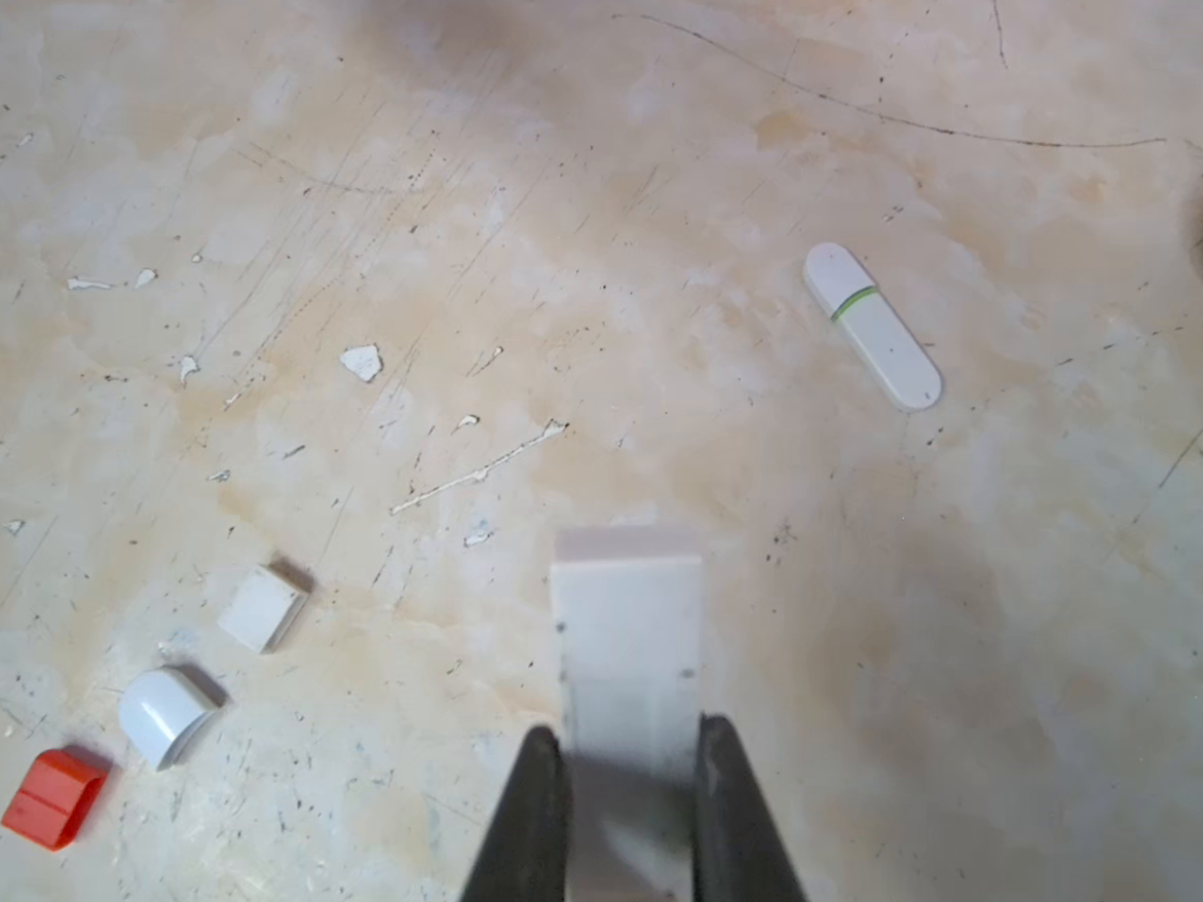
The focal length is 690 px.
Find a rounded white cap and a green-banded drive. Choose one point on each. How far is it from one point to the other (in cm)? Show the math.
Rounded white cap: pixel (168, 713), depth ≈ 18.3 cm
Green-banded drive: pixel (873, 324), depth ≈ 22.5 cm
Difference across the image ≈ 22.5 cm
Depth difference = 22.5 - 18.3 = 4.2 cm
Straight-line distance = √(difference across the image² + depth difference²) = √(22.5² + 4.2²) = 22.9 cm
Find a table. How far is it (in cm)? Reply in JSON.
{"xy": [1046, 736], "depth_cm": 19.4}
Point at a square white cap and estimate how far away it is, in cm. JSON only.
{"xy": [262, 608], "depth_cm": 19.3}
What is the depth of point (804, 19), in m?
0.274
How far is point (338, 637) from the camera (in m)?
0.197
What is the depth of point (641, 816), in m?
0.075
